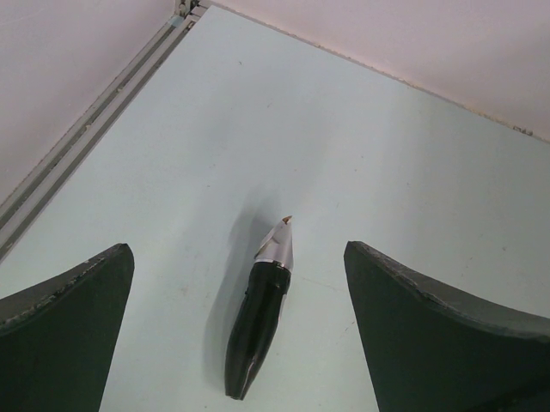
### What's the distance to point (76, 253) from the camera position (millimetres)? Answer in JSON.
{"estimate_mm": 354}

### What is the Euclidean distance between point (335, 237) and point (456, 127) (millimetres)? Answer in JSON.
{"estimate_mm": 313}

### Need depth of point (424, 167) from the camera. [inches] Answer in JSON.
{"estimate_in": 21.3}

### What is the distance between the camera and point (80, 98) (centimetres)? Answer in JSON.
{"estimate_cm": 47.0}

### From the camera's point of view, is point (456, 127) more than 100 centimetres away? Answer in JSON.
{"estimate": false}

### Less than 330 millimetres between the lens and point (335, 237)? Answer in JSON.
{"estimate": false}

